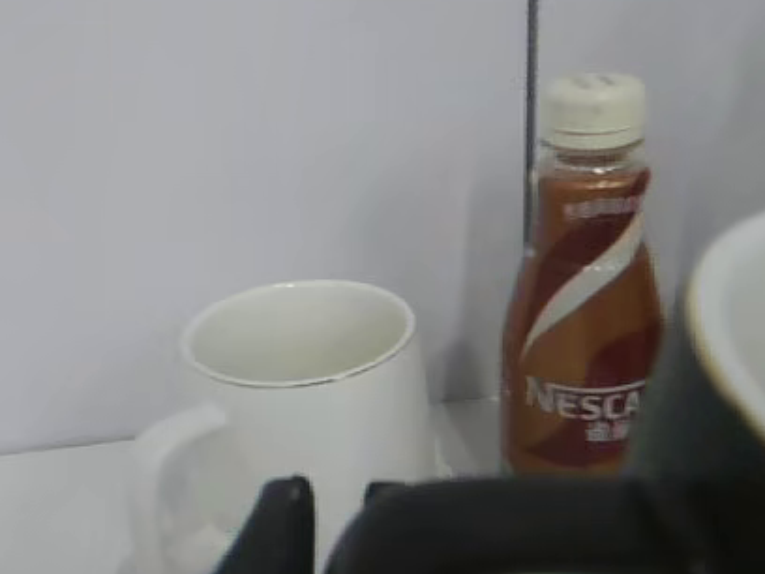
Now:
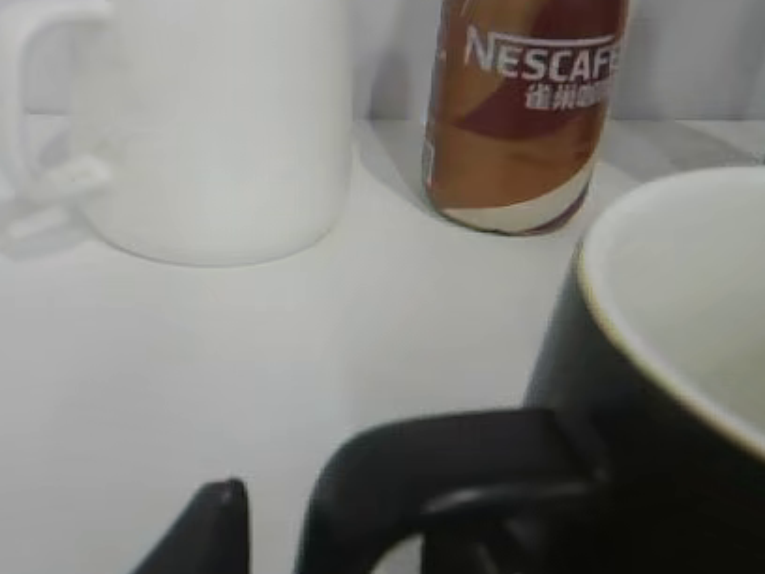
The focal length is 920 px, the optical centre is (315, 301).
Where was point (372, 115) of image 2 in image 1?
[447, 398]
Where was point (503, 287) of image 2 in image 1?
out of view
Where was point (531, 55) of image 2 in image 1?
[586, 400]
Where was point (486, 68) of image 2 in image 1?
[548, 410]
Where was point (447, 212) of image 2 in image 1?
hidden
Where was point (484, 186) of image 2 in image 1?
hidden
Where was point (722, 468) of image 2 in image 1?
on the gripper
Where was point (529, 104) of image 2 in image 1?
[591, 438]
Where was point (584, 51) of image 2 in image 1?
[633, 393]
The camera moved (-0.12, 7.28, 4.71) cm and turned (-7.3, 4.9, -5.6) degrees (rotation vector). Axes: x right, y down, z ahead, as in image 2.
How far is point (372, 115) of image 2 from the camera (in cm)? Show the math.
Same point in image 1: (447, 398)
Lens distortion: small
With the camera's turn undone = (447, 398) rotated by (7.3, -4.9, 5.6) degrees = (363, 289)
Parallax in y = 289 - 115 = 174 px
Pixels from centre = 289 - 301 = -12 px
Depth = (focal length × move down - pixels from centre × move ahead) / parallax = (920 × 7.28 - (-12) × 4.71) / 174 = (6697.6 - (-56.52)) / 174 = 6754.12 / 174 = 38.8 cm
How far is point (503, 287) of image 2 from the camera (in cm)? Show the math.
Same point in image 1: out of view, so can't triangulate
Depth by eye ≈ 27.3 cm
